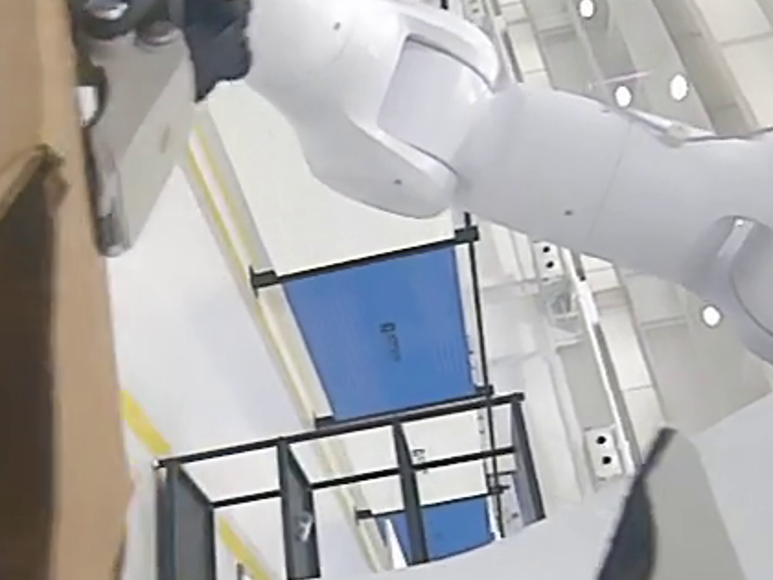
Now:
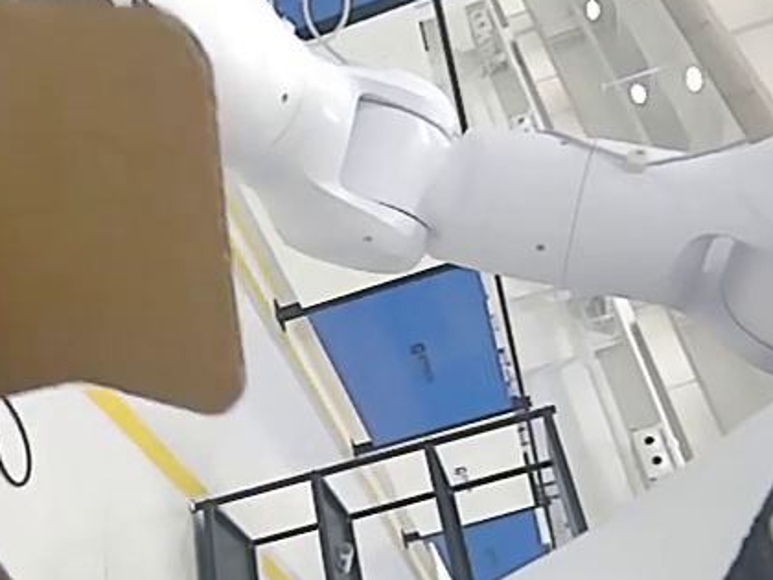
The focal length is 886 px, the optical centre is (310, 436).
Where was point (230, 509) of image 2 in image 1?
[194, 469]
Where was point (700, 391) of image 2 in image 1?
[654, 396]
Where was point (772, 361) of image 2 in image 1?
out of view
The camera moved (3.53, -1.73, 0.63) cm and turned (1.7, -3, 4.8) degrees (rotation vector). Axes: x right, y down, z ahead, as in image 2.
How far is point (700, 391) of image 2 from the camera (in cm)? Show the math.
In image 1: (654, 396)
Lens distortion: small
With the camera's turn undone = (654, 396) rotated by (-1.7, 3, -4.8) degrees = (704, 391)
Parallax in x = 704 - 700 = 4 px, too small to triangulate
Depth ≈ 523.9 cm
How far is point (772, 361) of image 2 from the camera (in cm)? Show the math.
In image 1: out of view, so can't triangulate
Depth ≈ 51.5 cm
